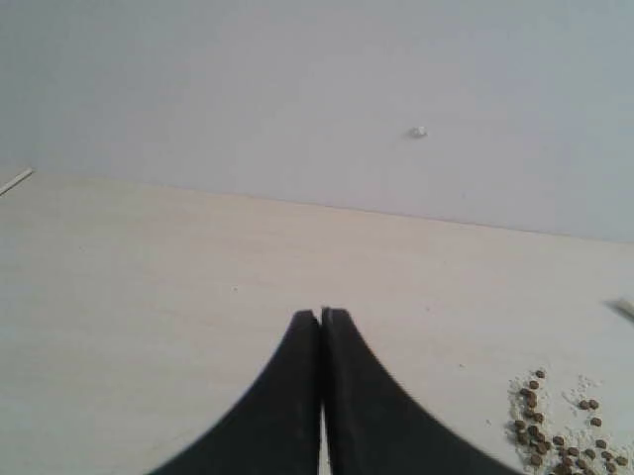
Q1. Can you see the beans?
A1. yes

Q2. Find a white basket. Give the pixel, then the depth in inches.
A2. white basket not visible

